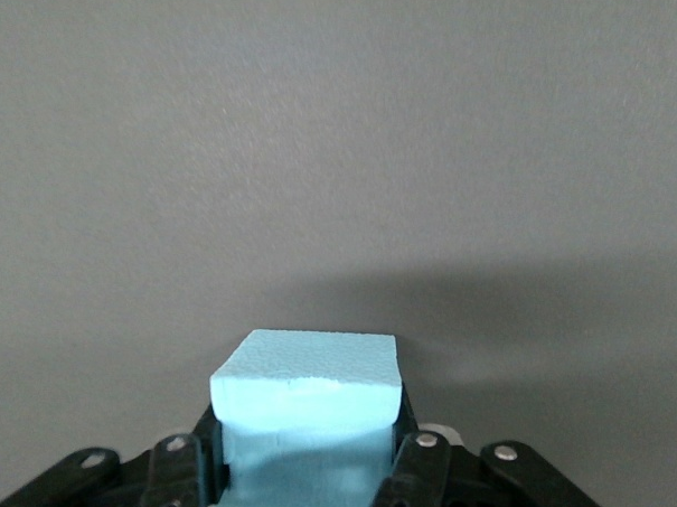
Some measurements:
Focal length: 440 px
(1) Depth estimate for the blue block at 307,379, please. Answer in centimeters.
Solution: around 12.6 centimeters
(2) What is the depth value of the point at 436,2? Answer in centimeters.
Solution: around 17.1 centimeters
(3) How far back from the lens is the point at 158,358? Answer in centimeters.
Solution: around 18.9 centimeters
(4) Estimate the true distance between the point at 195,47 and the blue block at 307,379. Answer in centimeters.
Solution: around 14.2 centimeters
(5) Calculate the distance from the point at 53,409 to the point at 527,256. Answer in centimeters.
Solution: around 21.8 centimeters
